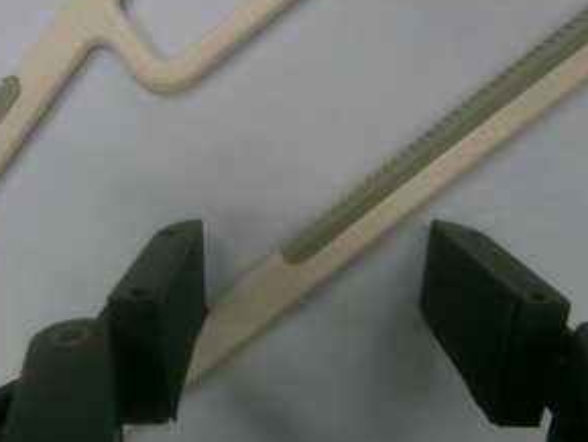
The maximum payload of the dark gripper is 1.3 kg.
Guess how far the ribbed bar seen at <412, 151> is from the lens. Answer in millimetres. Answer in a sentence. From the look of it, the ribbed bar seen at <412, 151> is 106 mm from the camera.
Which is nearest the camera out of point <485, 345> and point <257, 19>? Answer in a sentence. Of point <485, 345> and point <257, 19>, the shallower in depth is point <485, 345>.
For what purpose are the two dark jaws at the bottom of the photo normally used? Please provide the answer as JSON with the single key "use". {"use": "gripping objects"}
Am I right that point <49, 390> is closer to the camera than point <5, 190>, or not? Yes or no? yes
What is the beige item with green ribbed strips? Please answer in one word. Hanger
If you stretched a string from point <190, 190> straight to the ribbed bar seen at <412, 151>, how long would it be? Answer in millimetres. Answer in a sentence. The straight-line distance between point <190, 190> and the ribbed bar seen at <412, 151> is 54 mm.
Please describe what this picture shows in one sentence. Two dark gripper fingers are positioned above a pale surface, on which lie beige hanger parts fitted with green ribbed strips.
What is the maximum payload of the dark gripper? The maximum payload of the dark gripper is 1.3 kg.
